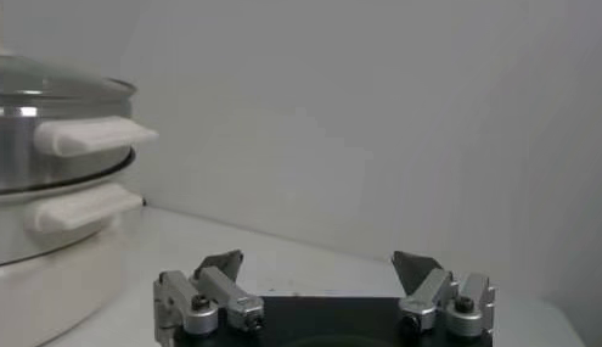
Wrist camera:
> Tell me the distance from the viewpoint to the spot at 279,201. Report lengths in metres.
Depth: 0.629 metres.
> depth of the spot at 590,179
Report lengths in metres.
About 0.511 metres from the camera.
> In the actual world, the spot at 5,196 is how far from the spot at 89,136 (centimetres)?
Somewhere around 6.9 centimetres.
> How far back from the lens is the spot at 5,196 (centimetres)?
Estimated at 27.6 centimetres.
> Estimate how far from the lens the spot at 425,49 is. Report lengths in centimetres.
52.6 centimetres or so.
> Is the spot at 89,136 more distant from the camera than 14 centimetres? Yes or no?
Yes.
